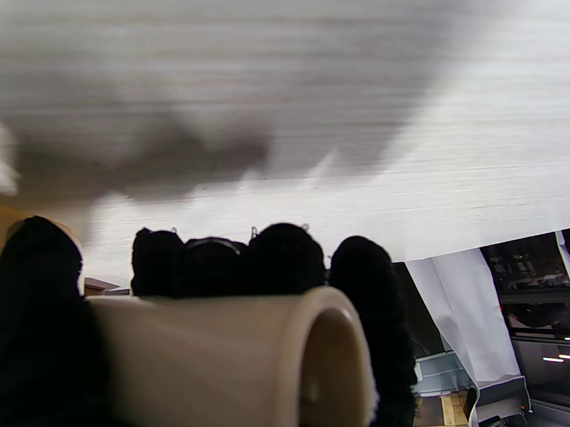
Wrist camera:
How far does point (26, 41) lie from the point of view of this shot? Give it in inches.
It's 1.8 in away.

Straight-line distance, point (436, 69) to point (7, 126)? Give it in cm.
Around 9.3 cm.

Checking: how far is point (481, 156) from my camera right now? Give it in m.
About 0.124 m.

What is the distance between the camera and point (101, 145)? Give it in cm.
Roughly 7.8 cm from the viewpoint.

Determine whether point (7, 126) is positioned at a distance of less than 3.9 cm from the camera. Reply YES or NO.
NO

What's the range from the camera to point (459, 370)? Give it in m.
Looks like 0.698 m.

